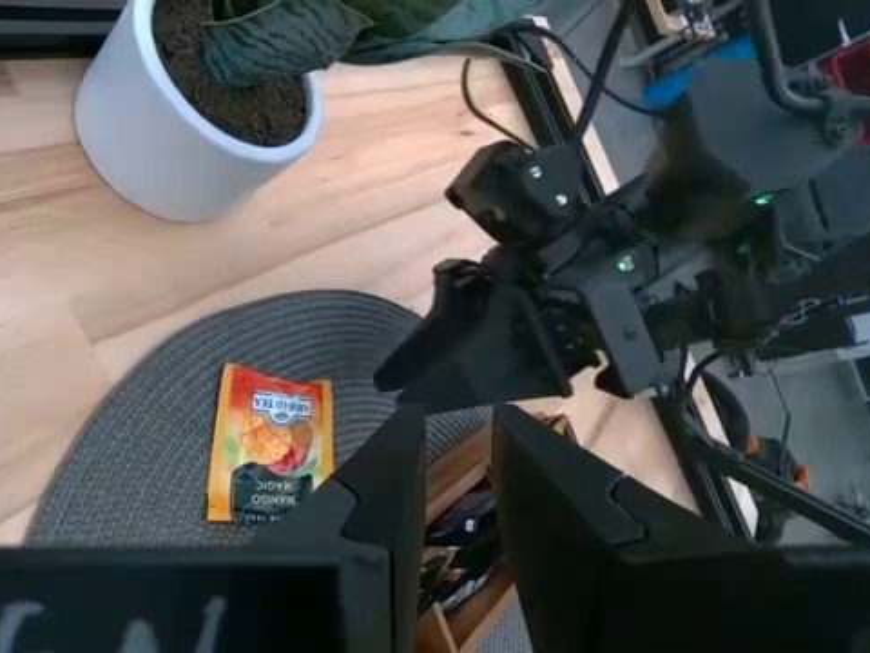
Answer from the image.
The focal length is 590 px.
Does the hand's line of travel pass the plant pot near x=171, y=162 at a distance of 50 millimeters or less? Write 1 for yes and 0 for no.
0
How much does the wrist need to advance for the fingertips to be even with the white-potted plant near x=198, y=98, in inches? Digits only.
6.6
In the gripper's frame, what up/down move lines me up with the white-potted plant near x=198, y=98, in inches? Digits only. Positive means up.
2.5
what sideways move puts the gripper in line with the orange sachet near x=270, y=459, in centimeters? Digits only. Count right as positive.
-7.9
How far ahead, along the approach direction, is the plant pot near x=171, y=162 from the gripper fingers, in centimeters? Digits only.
17.0
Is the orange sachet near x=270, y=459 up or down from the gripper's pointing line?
down
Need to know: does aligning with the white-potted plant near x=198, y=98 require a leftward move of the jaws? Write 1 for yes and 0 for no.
1
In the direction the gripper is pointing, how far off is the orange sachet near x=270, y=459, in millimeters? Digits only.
159
